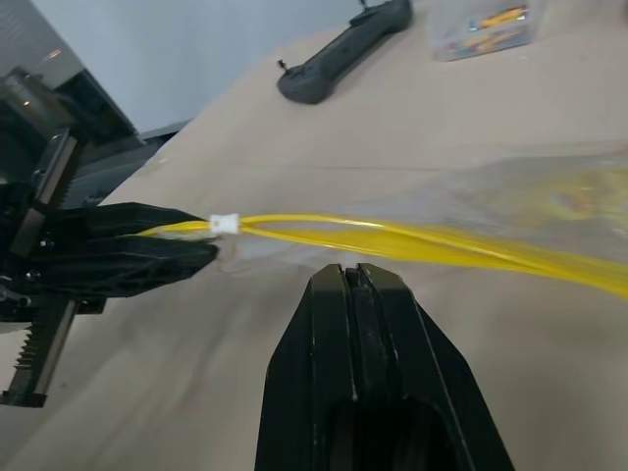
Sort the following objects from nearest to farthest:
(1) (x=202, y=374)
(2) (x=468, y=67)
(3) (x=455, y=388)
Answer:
1. (3) (x=455, y=388)
2. (1) (x=202, y=374)
3. (2) (x=468, y=67)

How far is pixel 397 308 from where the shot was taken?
0.070 metres

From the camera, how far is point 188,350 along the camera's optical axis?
10.53 inches

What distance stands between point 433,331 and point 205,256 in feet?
0.300

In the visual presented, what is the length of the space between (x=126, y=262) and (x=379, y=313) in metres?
0.105

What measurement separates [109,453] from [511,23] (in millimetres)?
457

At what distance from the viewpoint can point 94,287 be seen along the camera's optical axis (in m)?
0.148

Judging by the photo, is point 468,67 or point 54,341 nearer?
point 54,341

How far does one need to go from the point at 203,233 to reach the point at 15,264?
0.078m

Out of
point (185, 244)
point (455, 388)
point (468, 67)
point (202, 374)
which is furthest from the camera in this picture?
point (468, 67)

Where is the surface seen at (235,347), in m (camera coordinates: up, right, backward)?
(-0.072, -0.047, -0.250)

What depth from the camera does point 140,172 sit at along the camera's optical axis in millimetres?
630

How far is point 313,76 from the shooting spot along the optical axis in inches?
17.28

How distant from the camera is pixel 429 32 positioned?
467 millimetres

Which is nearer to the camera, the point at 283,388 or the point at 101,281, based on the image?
the point at 283,388

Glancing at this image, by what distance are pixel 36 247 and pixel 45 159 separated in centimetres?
4.2

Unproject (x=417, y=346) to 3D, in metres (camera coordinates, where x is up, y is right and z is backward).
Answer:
(-0.018, 0.018, -0.064)

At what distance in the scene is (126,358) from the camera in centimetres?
29.2

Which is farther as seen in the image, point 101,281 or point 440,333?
point 101,281

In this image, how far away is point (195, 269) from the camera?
0.142m

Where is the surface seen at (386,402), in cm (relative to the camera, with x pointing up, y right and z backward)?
(-2.5, 1.1, -5.8)

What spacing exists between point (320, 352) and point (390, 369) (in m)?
0.011

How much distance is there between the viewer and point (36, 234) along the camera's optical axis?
15.1cm
